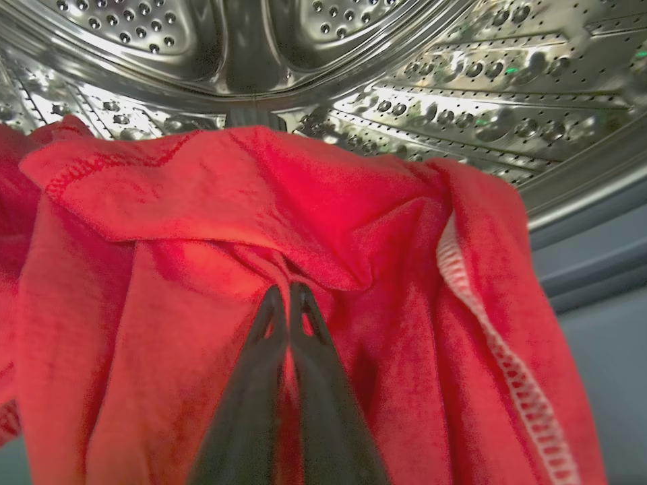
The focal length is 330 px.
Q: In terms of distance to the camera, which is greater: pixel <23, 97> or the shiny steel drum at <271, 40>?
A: The shiny steel drum at <271, 40>
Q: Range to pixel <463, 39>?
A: 276 mm
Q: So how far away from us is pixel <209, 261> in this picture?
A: 96 mm
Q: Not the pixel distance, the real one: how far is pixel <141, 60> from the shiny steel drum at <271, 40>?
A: 128 mm
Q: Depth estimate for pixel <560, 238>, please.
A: 108 mm
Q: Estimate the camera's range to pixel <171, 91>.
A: 316 mm
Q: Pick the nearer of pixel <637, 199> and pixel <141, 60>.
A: Pixel <637, 199>
